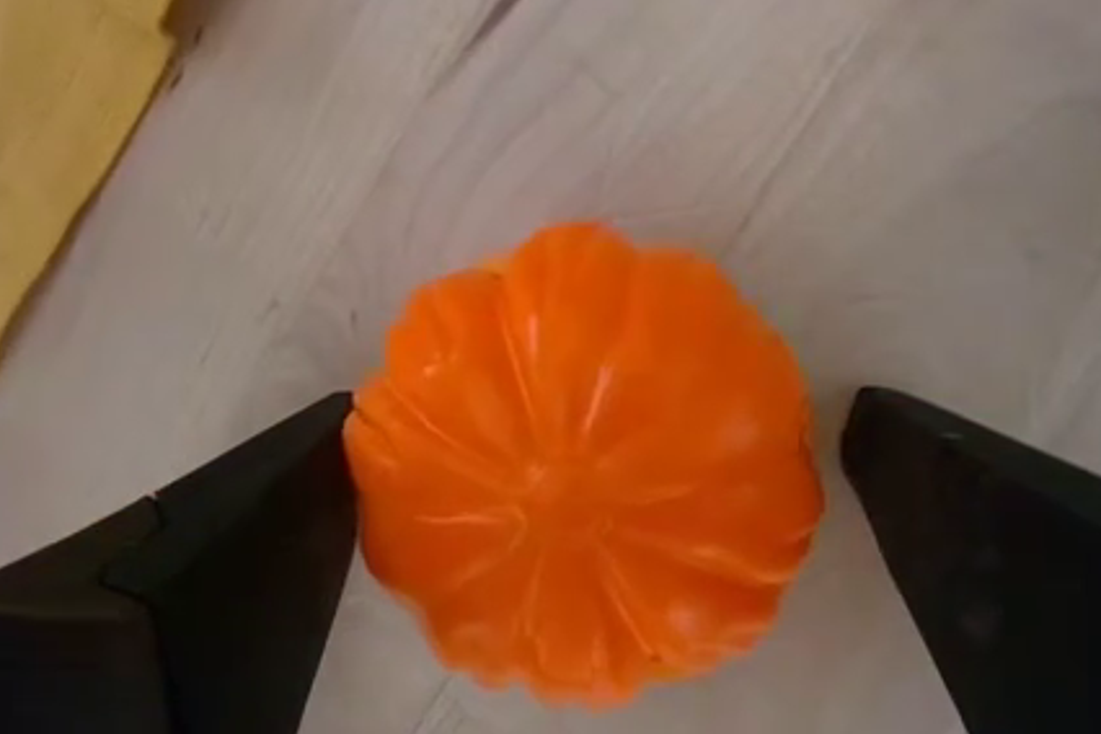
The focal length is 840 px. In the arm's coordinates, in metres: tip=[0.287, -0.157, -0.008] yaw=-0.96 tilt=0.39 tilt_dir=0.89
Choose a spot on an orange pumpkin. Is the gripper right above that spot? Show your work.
Orange pumpkin: at (585, 458)
Where the gripper would land: (594, 428)
Gap right in the image ≈ 0.000 m
Gap up in the image ≈ 0.001 m
Image right, in the arm's axes = (cos(yaw), sin(yaw)) = (cos(-0.96), sin(-0.96)) = (0.574, -0.819)
Image up, in the arm's axes = (-sin(yaw), cos(yaw)) = (0.819, 0.574)
Move = gap right × image right + gap up × image up = 0.000 × (0.574, -0.819) + 0.001 × (0.819, 0.574) = (0.001, 0.001) m
Goal = tip + move = (0.287, -0.157) + (0.001, 0.001) = (0.288, -0.156) m
Length of the move = √(0.001² + 0.001²) = 0.001 m
Lined up (within 0.02 m)? 0.001 < 0.02, so yes
